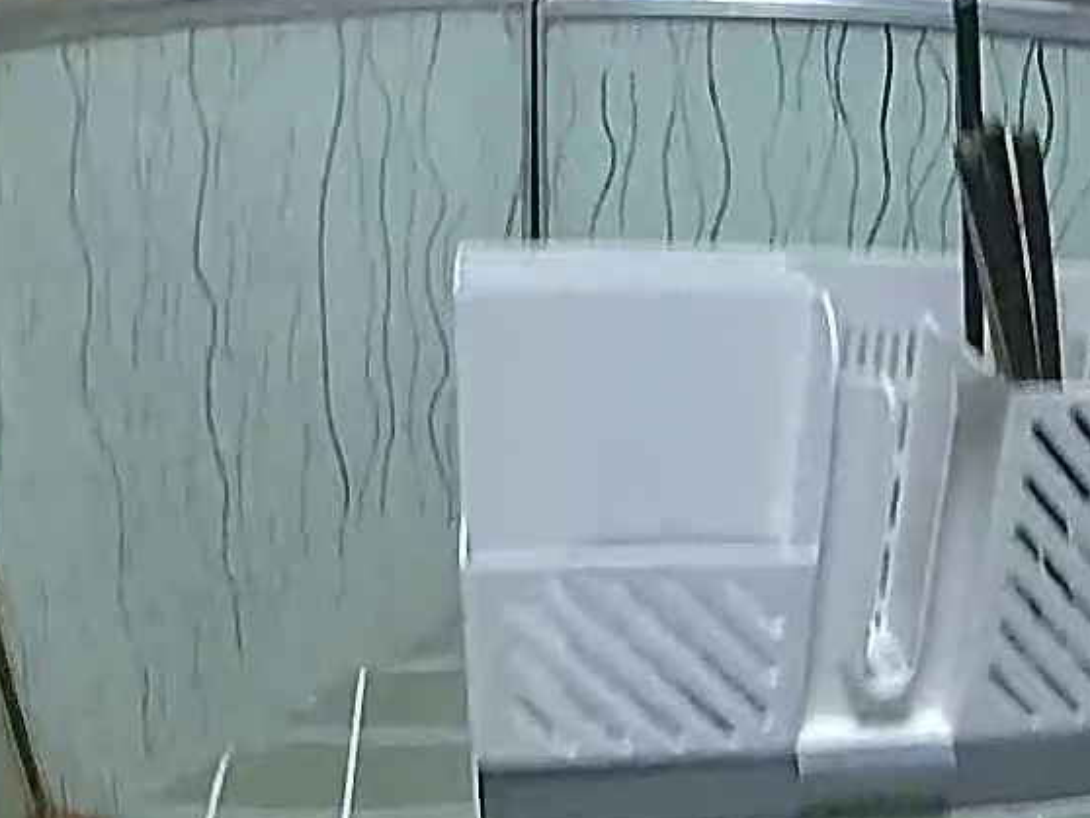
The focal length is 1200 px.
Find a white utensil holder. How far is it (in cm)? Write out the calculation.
Pixel: (969, 592)
Opposite edges: (848, 256), (848, 807)
Apparent size = 807 - 256 = 551 px
Actual size: about 18.6 cm
Depth = focal length * actual size / apparent size = 1200 * 18.6 / 551 = 40.5 cm
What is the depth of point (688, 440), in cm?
34.9
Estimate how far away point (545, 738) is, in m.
0.368
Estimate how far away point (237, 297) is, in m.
0.728
